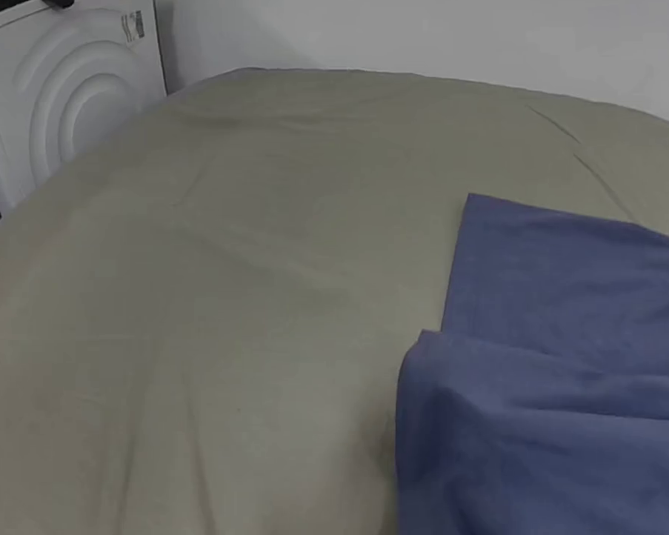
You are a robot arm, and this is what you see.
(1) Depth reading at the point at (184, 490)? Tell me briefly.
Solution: Depth: 17.8 cm.
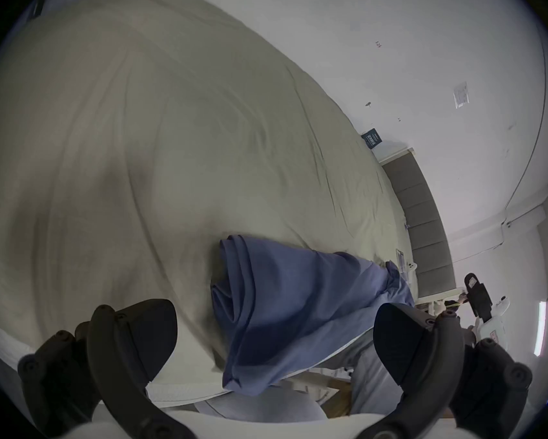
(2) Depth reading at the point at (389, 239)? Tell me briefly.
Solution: Depth: 64.1 cm.
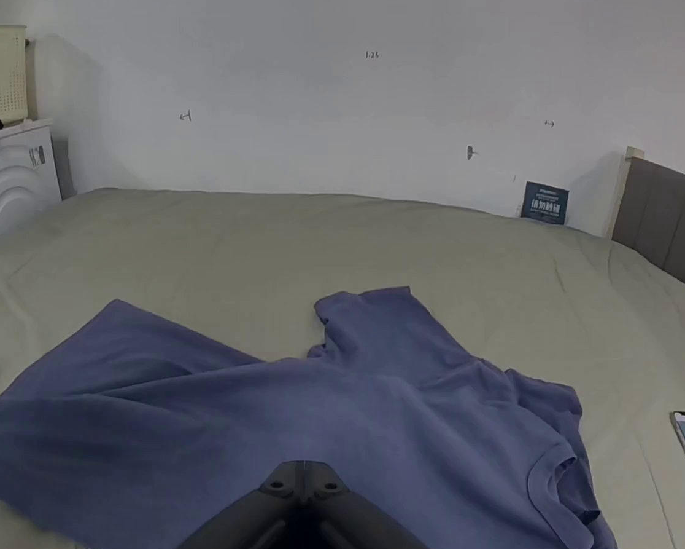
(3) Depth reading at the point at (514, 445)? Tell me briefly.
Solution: Depth: 26.8 cm.
